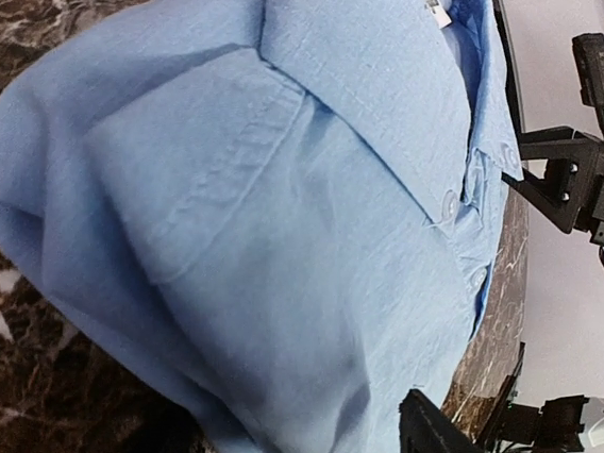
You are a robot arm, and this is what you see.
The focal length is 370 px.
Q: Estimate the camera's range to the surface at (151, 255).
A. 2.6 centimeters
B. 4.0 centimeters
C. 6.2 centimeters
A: C.
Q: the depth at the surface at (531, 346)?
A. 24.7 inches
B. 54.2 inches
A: A.
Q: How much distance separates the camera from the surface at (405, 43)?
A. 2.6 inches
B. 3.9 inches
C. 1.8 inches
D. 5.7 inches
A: B.
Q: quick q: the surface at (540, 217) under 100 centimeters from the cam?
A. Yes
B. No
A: A.
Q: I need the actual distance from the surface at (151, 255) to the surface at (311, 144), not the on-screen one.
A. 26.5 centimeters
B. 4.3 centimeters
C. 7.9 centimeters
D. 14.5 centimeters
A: B.
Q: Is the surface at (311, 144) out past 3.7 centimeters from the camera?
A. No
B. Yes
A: B.
